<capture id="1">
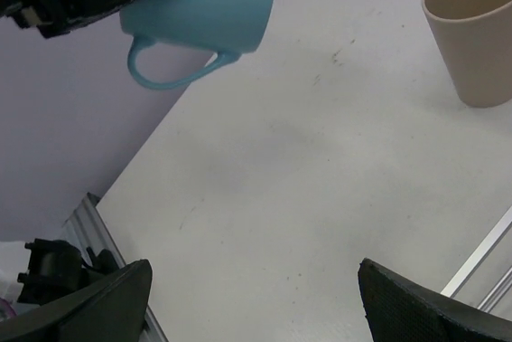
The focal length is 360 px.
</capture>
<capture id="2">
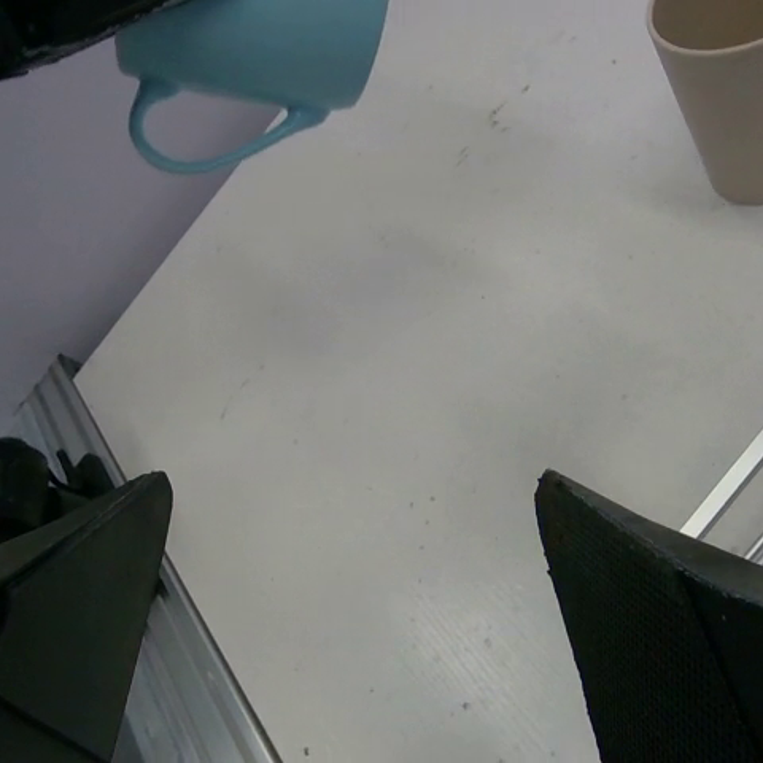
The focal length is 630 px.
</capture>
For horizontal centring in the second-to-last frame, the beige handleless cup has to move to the left.
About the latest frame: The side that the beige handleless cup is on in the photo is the right.
